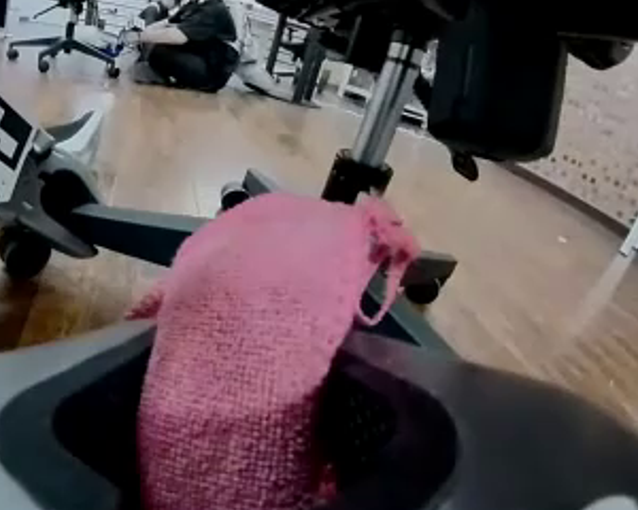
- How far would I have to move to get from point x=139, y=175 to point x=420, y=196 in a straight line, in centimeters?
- It's about 94.8 cm.
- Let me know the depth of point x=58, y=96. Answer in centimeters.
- That's 82.2 cm.
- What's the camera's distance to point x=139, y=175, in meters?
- Roughly 0.619 m.
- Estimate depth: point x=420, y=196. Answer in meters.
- The depth is 1.180 m.
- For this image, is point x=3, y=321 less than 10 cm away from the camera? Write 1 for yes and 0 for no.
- 0
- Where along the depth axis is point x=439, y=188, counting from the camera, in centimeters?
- It's roughly 139.1 cm from the lens.
